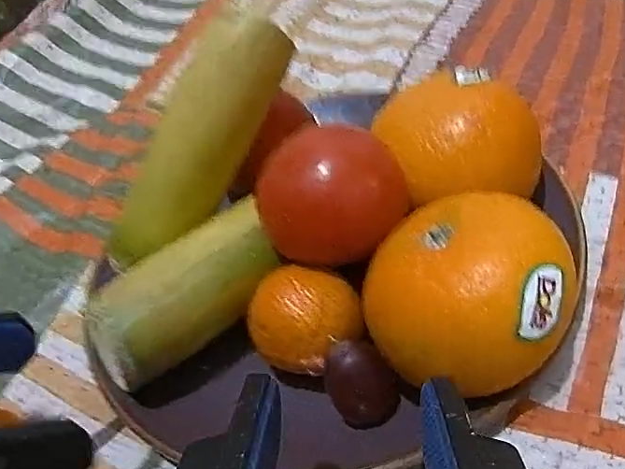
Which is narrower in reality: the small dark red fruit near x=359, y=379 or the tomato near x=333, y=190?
small dark red fruit

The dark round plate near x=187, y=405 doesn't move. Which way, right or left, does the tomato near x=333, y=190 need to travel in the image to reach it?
left

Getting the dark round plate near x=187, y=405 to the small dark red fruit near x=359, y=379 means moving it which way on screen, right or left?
right

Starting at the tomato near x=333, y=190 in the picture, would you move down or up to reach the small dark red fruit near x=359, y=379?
down

